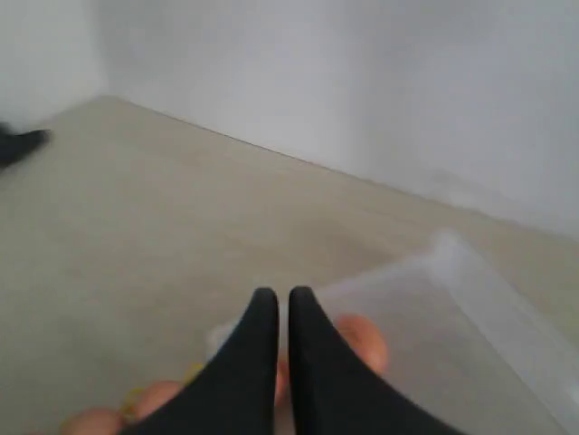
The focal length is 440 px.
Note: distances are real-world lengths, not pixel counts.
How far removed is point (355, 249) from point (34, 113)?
72.5 cm

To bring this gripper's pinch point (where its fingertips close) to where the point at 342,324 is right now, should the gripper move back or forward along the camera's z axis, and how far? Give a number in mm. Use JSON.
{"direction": "forward", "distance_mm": 268}

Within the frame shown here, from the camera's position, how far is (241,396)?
7.1 centimetres

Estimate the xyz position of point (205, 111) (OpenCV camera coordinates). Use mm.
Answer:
(-140, -148, 761)

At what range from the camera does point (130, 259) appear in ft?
1.834

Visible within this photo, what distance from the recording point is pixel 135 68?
82.1 cm

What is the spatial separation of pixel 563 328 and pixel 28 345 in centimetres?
52.5

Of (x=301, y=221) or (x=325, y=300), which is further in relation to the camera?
(x=301, y=221)

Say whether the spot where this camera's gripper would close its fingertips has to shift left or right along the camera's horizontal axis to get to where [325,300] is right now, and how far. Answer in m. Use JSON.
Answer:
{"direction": "right", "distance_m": 0.037}

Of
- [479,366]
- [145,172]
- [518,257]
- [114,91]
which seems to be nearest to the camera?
[479,366]

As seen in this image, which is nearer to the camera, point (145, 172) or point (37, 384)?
point (37, 384)

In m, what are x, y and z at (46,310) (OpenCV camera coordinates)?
(-0.273, 0.126, 0.508)

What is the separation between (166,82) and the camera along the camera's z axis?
0.784 m

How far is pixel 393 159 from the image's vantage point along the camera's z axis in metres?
0.578

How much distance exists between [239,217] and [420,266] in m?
0.246

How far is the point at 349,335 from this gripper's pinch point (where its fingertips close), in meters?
0.276

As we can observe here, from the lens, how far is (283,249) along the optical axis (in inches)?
21.12

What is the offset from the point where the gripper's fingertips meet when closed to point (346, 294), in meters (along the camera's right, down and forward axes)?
(0.059, 0.065, 0.330)

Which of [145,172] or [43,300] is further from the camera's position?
[145,172]

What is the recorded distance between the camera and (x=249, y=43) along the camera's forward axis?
24.44 inches

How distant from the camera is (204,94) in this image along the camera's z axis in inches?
29.00

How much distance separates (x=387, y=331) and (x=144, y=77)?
25.02 inches

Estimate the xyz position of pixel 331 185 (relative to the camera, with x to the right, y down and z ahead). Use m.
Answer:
(0.062, -0.019, 0.632)

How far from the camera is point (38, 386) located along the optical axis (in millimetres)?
431

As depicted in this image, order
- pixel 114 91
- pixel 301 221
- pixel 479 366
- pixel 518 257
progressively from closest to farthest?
pixel 479 366
pixel 518 257
pixel 301 221
pixel 114 91

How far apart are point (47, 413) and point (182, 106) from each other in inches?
20.78

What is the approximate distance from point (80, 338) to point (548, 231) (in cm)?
52.2
